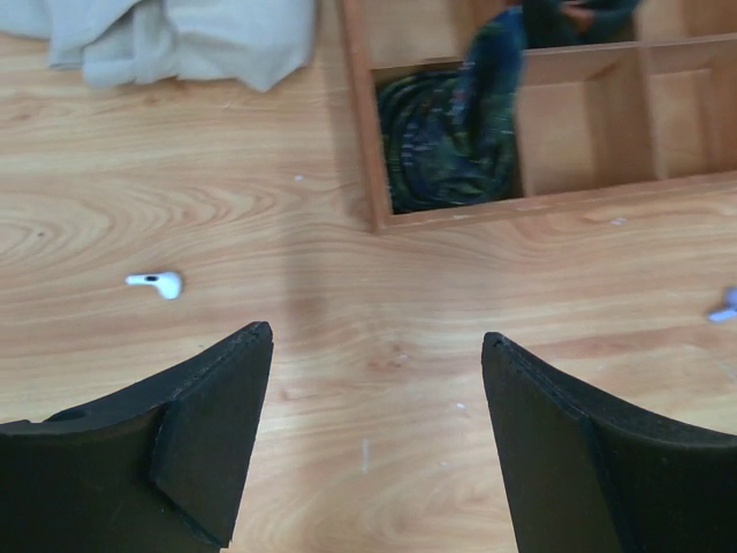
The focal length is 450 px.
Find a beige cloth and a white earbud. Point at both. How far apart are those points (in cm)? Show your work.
Beige cloth: pixel (173, 40), depth ≈ 23.9 cm
White earbud: pixel (157, 282), depth ≈ 27.0 cm
Difference in the image plane ≈ 13.2 cm
Depth difference = 27.0 − 23.9 = 3.1 cm
Distance = √(difference in the image plane² + depth difference²) = √(13.2² + 3.1²) = 13.6 cm
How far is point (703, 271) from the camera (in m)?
0.321
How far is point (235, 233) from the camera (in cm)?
28.5
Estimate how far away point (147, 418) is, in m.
0.072
